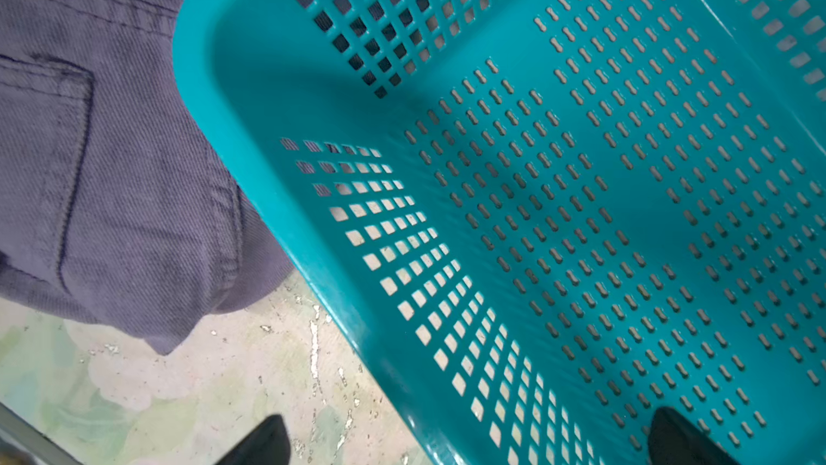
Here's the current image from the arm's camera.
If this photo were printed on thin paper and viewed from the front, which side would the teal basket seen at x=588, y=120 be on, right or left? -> right
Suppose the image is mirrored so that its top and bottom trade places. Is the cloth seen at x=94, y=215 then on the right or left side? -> left
